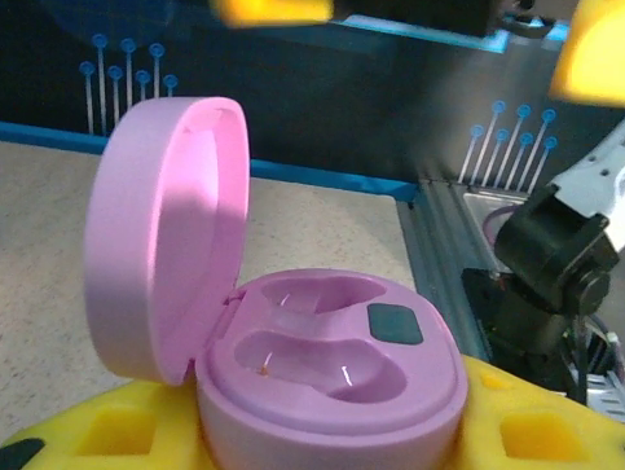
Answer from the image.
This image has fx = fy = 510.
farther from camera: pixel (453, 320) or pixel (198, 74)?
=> pixel (198, 74)
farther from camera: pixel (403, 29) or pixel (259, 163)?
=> pixel (259, 163)
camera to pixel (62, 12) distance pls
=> 61.5 cm
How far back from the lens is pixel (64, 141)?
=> 69.2 cm
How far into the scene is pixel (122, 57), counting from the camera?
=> 64.6 cm
